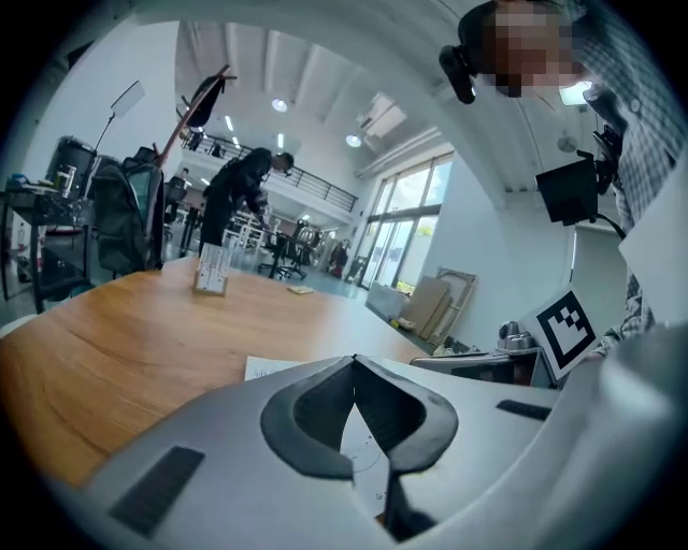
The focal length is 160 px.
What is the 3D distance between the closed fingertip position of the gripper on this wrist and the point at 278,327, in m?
0.363

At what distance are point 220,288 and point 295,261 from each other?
2.777 metres

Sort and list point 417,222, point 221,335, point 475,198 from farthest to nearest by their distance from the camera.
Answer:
point 417,222, point 475,198, point 221,335

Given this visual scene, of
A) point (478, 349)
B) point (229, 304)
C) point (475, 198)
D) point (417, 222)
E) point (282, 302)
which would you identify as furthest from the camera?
point (417, 222)

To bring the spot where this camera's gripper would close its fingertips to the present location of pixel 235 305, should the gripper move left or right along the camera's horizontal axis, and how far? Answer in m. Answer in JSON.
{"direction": "left", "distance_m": 0.338}

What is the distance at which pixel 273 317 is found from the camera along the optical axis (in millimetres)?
441

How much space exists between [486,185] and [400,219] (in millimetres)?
2727

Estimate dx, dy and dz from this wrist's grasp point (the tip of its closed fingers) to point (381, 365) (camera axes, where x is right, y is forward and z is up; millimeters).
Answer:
(10, -20, -1)

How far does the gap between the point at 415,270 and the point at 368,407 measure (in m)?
3.745

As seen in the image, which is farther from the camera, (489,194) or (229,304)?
(489,194)

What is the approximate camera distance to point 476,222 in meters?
2.313

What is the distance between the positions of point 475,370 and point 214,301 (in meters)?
0.558

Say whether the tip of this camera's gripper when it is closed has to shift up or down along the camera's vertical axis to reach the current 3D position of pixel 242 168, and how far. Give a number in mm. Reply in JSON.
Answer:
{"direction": "up", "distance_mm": 1018}

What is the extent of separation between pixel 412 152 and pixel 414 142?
0.408 meters

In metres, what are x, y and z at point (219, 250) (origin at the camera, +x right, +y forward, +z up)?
(-0.402, 0.420, 0.073)

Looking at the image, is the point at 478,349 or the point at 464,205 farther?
the point at 464,205

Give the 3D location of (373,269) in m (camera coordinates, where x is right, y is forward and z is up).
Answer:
(0.677, 4.764, 0.165)

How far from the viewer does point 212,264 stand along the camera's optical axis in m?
0.406

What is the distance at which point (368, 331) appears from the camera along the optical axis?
61.0cm

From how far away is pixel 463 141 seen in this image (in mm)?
1239

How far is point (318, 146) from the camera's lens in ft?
15.391

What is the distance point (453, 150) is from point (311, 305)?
4.911 meters

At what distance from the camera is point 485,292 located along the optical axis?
6.522 ft

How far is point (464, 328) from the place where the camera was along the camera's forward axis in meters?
2.086

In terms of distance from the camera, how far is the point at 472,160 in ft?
4.710

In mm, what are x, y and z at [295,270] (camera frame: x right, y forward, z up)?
(-1165, 3314, 95)

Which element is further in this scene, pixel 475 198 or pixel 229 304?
pixel 475 198
